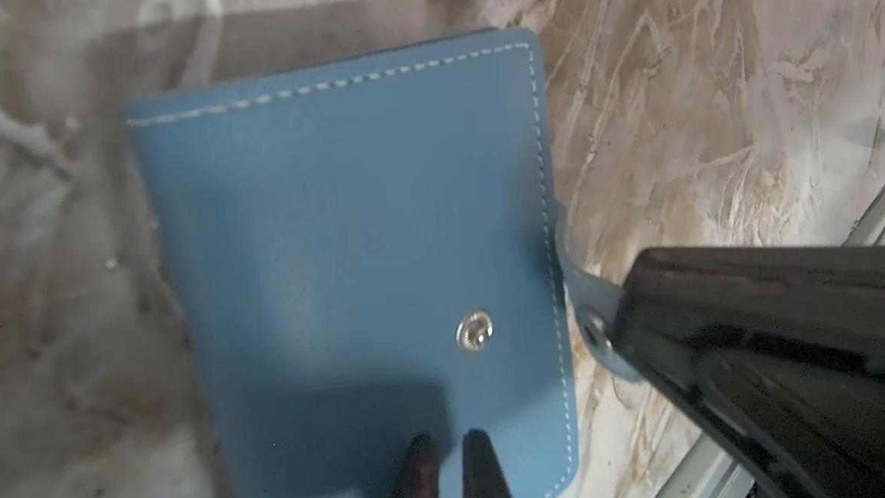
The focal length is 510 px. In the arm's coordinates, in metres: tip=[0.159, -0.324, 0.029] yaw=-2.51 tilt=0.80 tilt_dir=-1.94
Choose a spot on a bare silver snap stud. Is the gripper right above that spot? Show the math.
Bare silver snap stud: at (475, 331)
Going straight down, the gripper lands at: (384, 427)
Offset right in the picture ≈ 0.009 m
Offset up in the picture ≈ 0.022 m
Picture right, in the arm's axes = (cos(yaw), sin(yaw)) = (cos(-2.51), sin(-2.51)) = (-0.807, -0.590)
Picture up, in the arm's axes = (-sin(yaw), cos(yaw)) = (0.590, -0.807)
Move = offset right * picture right + offset up * picture up = 0.009 * (-0.807, -0.590) + 0.022 * (0.590, -0.807) = (0.006, -0.023) m
New position = tip + move = (0.159, -0.324) + (0.006, -0.023) = (0.165, -0.347) m
Length of the move = sqrt(0.006^2 + (-0.023)^2) = 0.024 m
Lined up (within 0.02 m)? 0.024 >= 0.02, so no
